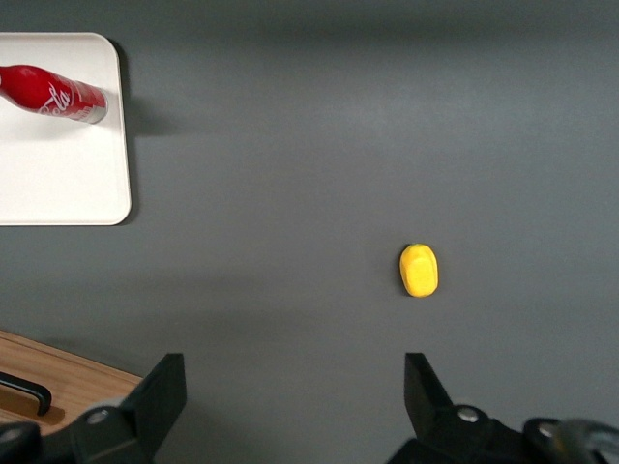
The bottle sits 0.40 m from the camera.
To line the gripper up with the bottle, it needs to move 0.30 m to the left.
